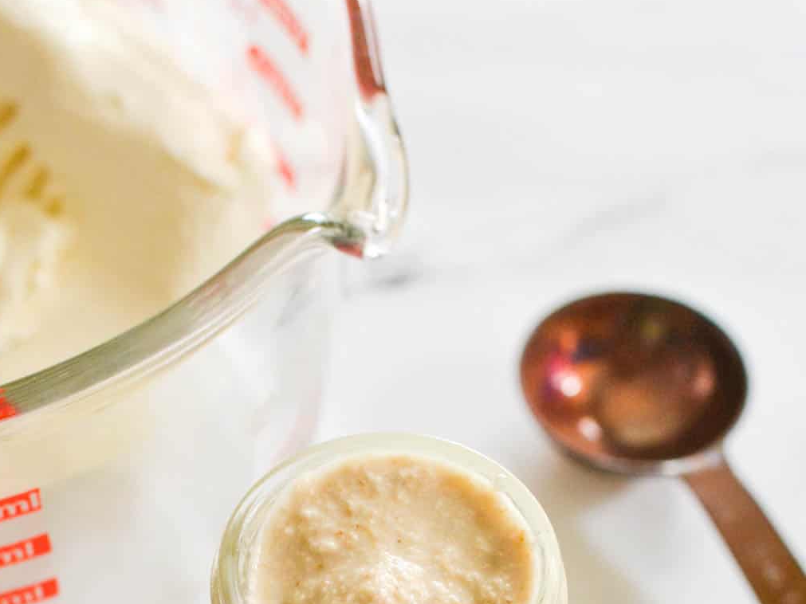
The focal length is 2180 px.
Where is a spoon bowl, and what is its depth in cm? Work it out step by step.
Position in the image: (633, 382)
Edge pixels: (520, 362), (745, 402)
Apparent span = sqrt((745 - 520)^2 + (402 - 362)^2) = 229 px
Real span ≈ 5.0 cm
Depth = focal length * real span / apparent span = 2180 * 5.0 / 229 = 47.6 cm
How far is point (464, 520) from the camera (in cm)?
35.4
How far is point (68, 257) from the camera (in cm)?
45.2
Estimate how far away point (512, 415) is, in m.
0.488
